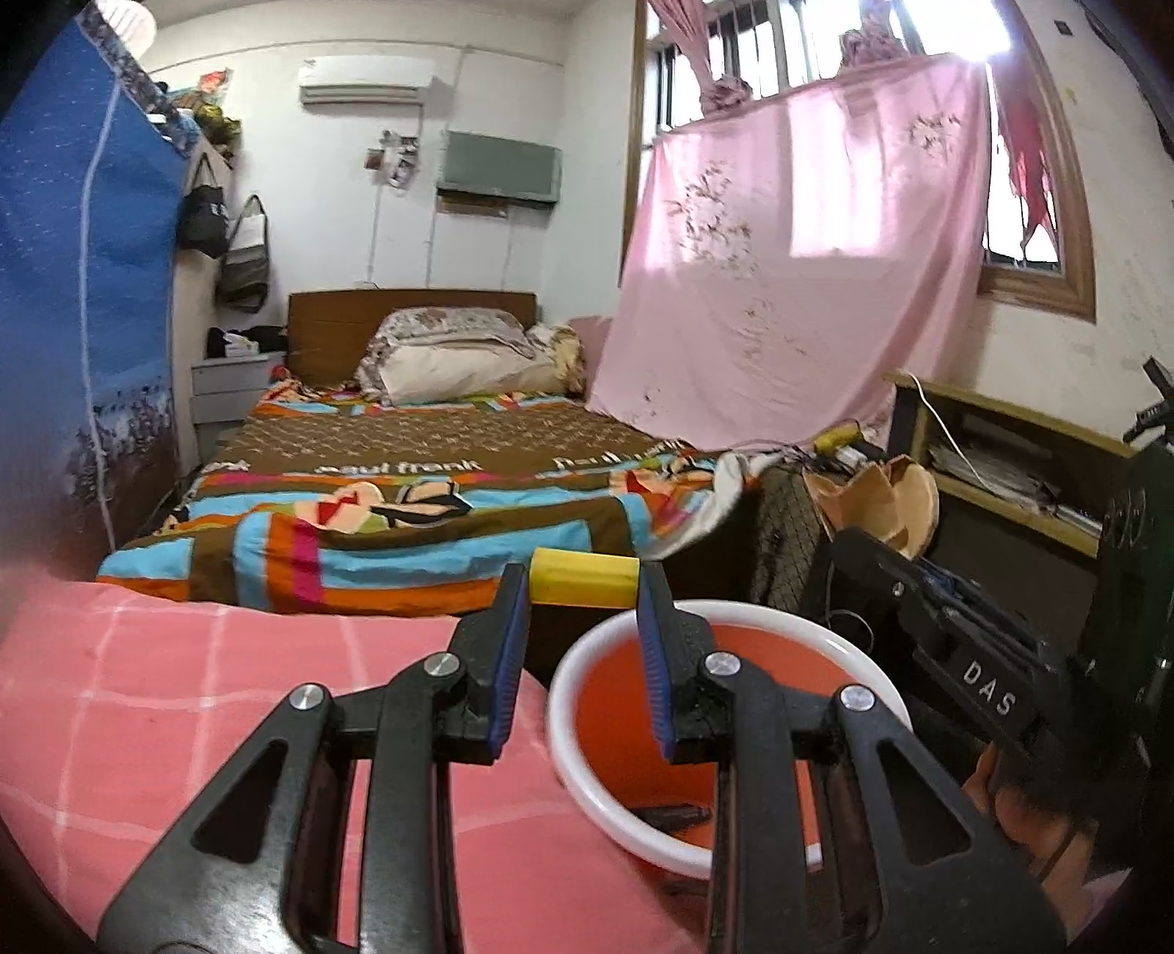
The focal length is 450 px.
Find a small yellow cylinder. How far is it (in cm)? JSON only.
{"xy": [585, 576], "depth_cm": 11.0}
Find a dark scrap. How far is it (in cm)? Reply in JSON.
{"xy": [672, 814], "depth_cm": 39.5}
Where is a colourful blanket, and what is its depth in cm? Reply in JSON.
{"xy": [410, 505], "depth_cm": 70.6}
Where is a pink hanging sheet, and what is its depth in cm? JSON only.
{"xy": [792, 293], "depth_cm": 108.4}
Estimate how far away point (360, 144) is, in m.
1.84
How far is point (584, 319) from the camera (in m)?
2.15
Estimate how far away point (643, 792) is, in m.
0.42
